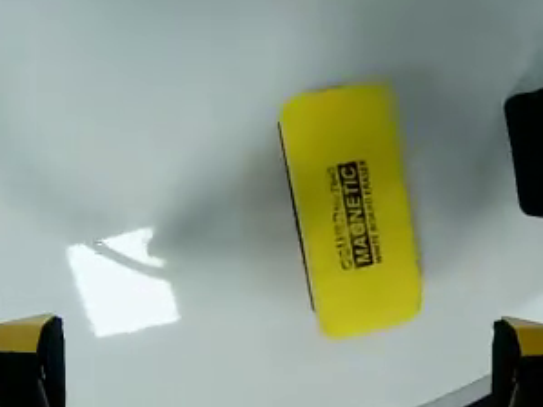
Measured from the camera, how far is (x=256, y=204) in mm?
184

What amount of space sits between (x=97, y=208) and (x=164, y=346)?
0.260ft

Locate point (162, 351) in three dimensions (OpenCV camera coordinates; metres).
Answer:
(-0.057, 0.080, 0.188)

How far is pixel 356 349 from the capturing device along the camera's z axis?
0.631ft

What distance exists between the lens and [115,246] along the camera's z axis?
18.2 cm

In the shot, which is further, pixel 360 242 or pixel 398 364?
pixel 398 364

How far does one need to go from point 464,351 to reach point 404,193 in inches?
4.54

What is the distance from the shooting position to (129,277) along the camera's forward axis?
0.184m

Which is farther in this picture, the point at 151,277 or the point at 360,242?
the point at 151,277

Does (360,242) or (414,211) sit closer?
(360,242)

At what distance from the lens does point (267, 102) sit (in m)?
0.180

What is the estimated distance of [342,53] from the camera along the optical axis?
0.589 ft

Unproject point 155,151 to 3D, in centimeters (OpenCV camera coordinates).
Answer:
(-5.7, -2.4, 17.9)

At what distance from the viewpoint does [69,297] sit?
18.3 centimetres

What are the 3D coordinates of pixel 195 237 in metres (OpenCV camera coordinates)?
(-0.037, 0.017, 0.183)

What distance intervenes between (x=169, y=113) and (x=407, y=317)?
0.149 metres

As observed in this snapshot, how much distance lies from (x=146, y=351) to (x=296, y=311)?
83mm

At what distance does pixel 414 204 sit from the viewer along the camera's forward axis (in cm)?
18.8

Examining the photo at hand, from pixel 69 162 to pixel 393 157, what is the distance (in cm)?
15.8

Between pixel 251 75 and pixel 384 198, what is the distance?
0.086 m

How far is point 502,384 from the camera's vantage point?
7.4cm
